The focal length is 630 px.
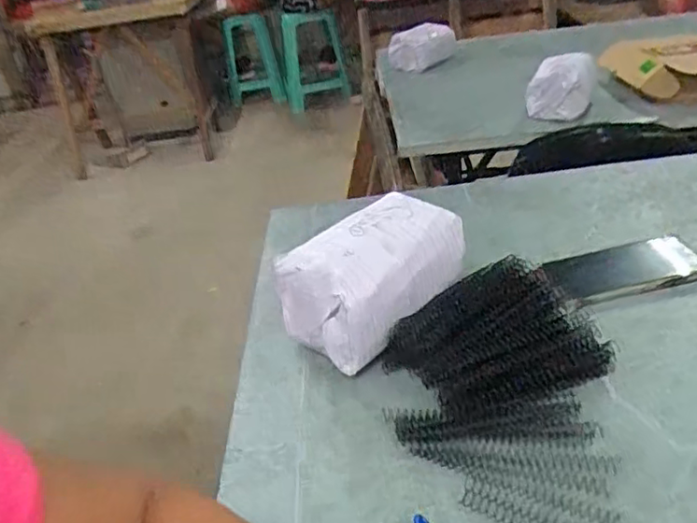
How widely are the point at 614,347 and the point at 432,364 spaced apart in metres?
0.16

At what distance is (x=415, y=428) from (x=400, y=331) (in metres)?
0.10

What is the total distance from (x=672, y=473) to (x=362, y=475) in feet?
0.76

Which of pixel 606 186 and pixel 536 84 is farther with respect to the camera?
pixel 536 84

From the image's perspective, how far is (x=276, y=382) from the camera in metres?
0.62

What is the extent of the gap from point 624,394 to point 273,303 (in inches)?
15.92

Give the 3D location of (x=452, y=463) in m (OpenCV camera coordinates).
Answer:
(0.083, 0.162, 0.499)

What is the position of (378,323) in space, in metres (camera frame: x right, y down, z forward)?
(0.028, 0.057, 0.574)

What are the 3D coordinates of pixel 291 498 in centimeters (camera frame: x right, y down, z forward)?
(-4.5, 18.7, 49.3)

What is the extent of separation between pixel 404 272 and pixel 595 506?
24.3cm

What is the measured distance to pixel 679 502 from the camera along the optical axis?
0.44 meters

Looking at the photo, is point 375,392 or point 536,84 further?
point 536,84

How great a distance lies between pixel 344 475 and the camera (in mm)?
506

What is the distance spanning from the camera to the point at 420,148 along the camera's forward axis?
4.845 feet

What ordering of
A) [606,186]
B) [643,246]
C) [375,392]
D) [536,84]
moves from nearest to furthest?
[375,392], [643,246], [606,186], [536,84]

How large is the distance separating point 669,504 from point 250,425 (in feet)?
1.14

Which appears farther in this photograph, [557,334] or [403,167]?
[403,167]

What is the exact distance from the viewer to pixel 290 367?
0.63 metres

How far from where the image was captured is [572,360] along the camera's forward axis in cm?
55.7

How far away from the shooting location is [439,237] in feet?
1.96

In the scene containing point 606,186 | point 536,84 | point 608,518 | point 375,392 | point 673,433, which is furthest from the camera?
point 536,84

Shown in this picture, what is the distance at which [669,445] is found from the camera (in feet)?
1.59

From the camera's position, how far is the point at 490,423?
1.701 ft
